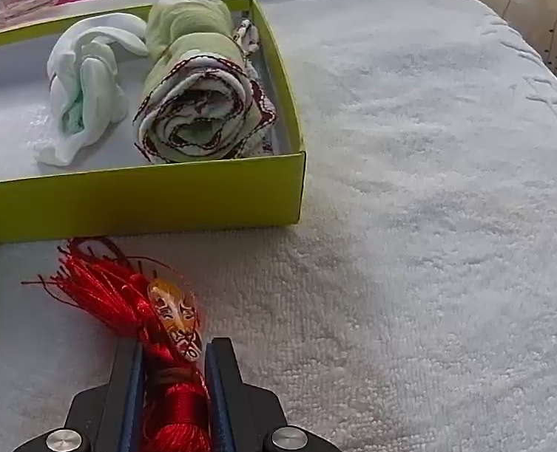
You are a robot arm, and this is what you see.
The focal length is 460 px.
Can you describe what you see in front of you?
A black gripper is around a red tassel with a small painted ornament, next to a lime-green open box holding a rolled cloth and a crumpled white item, all on a white fabric surface.
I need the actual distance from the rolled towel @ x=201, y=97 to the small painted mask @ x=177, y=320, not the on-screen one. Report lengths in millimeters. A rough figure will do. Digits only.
83
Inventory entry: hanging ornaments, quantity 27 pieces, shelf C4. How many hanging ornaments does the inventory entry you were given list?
The entry lists 27 pieces.
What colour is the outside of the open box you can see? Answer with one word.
Green
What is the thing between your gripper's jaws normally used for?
Decoration
